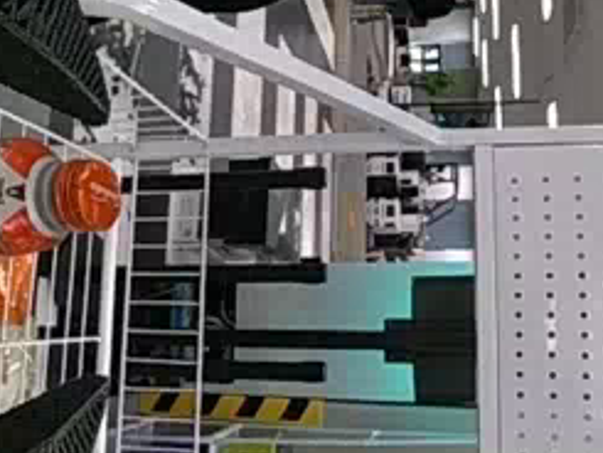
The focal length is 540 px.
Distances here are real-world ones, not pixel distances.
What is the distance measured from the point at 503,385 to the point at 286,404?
1.689 metres

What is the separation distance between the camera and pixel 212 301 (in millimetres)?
2164

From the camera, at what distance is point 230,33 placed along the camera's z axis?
309 millimetres

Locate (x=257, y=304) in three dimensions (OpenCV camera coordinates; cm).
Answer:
(-18.3, 32.3, 220.9)

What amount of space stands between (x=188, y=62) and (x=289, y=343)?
185.1cm

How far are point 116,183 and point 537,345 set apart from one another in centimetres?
33.7

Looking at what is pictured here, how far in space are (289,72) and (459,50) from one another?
28.557 feet

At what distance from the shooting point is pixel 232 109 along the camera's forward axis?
3278mm

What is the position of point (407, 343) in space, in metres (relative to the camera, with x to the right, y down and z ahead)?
(0.264, 0.292, 1.311)

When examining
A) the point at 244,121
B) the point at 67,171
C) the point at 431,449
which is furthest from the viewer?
the point at 244,121

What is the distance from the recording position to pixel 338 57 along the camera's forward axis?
6381 millimetres

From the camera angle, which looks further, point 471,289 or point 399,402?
point 399,402

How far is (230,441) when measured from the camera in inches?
67.34

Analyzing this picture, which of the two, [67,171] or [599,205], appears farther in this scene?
[599,205]

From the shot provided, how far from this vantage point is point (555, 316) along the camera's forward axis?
41.8 cm

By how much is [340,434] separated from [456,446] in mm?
426

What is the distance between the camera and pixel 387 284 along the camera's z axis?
206.9 cm

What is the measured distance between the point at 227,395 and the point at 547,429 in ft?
5.978

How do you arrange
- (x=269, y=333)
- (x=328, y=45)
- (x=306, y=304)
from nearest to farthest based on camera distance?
(x=269, y=333), (x=306, y=304), (x=328, y=45)

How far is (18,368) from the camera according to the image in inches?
21.59

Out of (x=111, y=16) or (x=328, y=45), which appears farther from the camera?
(x=328, y=45)

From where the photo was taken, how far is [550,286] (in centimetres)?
42.2

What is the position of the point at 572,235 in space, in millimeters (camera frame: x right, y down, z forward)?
(220, 7, 425)
